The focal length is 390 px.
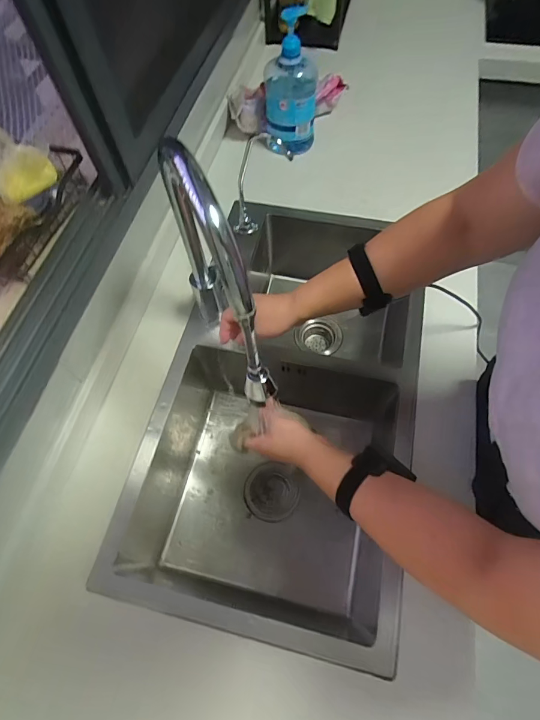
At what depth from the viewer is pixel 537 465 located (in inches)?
11.29

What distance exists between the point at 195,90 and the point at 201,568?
1260 mm

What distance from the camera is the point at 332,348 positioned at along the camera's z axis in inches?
35.68

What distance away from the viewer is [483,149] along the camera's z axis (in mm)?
1276

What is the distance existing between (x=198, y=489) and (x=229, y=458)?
8.3cm

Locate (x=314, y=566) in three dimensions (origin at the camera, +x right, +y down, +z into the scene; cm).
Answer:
(8.1, 37.9, 72.0)

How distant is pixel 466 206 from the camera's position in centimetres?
38.7

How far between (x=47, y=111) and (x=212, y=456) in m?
0.739

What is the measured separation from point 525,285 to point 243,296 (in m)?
0.238

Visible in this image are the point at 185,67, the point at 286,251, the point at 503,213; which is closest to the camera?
the point at 503,213

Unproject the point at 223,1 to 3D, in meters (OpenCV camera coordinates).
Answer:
(-0.109, -0.839, 0.921)

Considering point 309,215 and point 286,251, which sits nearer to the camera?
point 309,215

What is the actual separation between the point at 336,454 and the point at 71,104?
574mm

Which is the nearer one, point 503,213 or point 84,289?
point 503,213

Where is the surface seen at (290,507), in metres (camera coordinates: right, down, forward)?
(0.039, 0.289, 0.767)

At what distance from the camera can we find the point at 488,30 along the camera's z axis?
1324 millimetres

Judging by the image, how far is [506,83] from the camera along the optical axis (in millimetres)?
1087

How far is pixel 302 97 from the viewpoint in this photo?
77.4cm

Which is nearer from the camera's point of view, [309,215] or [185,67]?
[309,215]

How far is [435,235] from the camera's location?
41.9 centimetres

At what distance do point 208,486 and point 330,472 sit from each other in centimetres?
38.4

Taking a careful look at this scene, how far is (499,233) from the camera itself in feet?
1.288

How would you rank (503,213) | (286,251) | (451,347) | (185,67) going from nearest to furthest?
(503,213) < (451,347) < (286,251) < (185,67)
